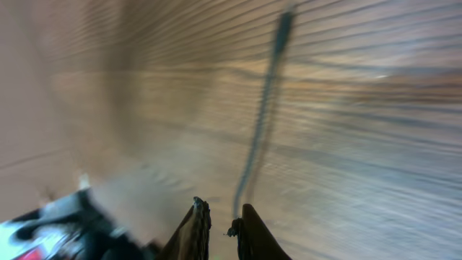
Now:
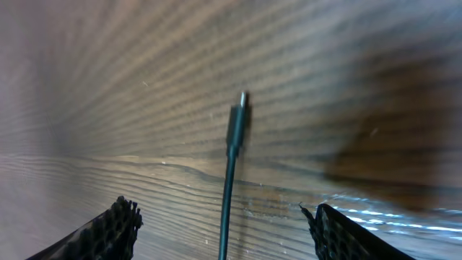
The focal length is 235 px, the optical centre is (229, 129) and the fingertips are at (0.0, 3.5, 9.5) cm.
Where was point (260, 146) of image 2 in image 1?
[297, 47]
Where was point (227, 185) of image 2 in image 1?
[267, 81]
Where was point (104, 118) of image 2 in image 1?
[170, 32]
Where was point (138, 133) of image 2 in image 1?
[199, 43]
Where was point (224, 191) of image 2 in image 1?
[265, 86]
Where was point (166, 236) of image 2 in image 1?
[213, 127]
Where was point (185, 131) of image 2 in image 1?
[239, 39]
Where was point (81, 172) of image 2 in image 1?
[144, 81]
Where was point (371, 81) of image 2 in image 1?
out of view
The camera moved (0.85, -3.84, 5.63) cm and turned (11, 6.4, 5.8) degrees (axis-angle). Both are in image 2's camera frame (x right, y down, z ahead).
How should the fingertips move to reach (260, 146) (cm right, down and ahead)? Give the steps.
In image 1: (297, 47)
Lens distortion: small
With the camera's turn undone = (297, 47) rotated by (-11, -6.4, -5.8) degrees = (261, 92)
Parallax in y = 92 - 146 = -54 px
Pixels from centre = 92 - 129 = -37 px
Depth = (focal length · move down - pixels from centre · move ahead) / parallax = (235 · (-3.84) - (-37) · 5.63) / (-54) = (-902.4 - (-208.31)) / (-54) = -694.09 / (-54) = 12.9 cm
Right of the camera = (x - centre x) · depth / focal length = (260 - 229) · 12.9 / 235 = 1.7 cm
Down from the camera = (y - centre y) · depth / focal length = (146 - 129) · 12.9 / 235 = 0.9 cm
Offset = (right, down, depth) - fingertips = (1.7, 0.9, 12.9) - (0.0, 3.5, 9.5) = (1.7, -2.6, 3.4) cm
Between the fingers? no
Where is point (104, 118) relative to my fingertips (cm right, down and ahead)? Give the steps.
In image 1: (170, 32)
Lens distortion: small
With the camera's turn undone = (170, 32) rotated by (-11, -6.4, -5.8) degrees = (138, 86)
Parallax in x = 138 - 104 = 34 px
Pixels from centre = 138 - 229 = -91 px
Depth = (focal length · move right - pixels from centre · move ahead) / parallax = (235 · 0.85 - (-91) · 5.63) / 34 = (199.75 - (-512.33)) / 34 = 712.08 / 34 = 20.9 cm
Right of the camera = (x - centre x) · depth / focal length = (104 - 229) · 20.9 / 235 = -11.1 cm
Down from the camera = (y - centre y) · depth / focal length = (118 - 129) · 20.9 / 235 = -1.0 cm
Offset = (right, down, depth) - fingertips = (-11.1, -1.0, 20.9) - (0.0, 3.5, 9.5) = (-11.1, -4.5, 11.4) cm
Between the fingers? no
